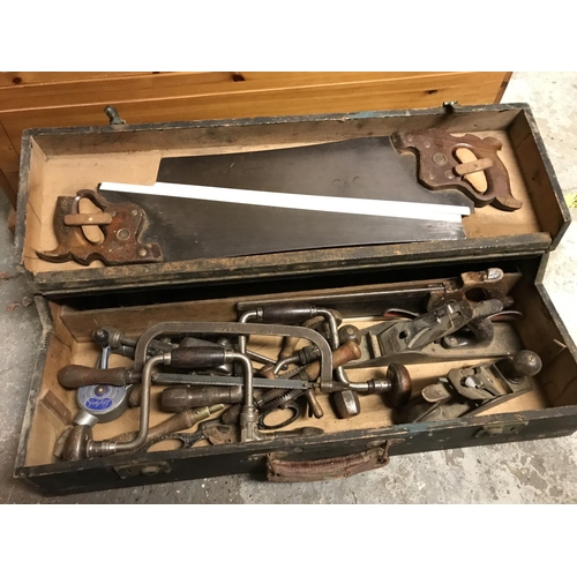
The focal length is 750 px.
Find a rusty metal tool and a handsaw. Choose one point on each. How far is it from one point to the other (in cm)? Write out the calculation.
Rusty metal tool: pixel (473, 389), depth ≈ 108.3 cm
Handsaw: pixel (290, 224), depth ≈ 109.7 cm
Offset across the image ≈ 35.5 cm
Depth offset = 109.7 − 108.3 = 1.4 cm
Distance = √(offset across the image² + depth offset²) = √(35.5² + 1.4²) = 35.5 cm
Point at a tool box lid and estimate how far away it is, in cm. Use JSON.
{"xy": [233, 136], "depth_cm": 115.4}
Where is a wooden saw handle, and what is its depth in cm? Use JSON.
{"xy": [452, 170], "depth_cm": 112.7}
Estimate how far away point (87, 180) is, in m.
1.13
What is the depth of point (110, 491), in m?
1.11
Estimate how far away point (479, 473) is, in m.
1.13
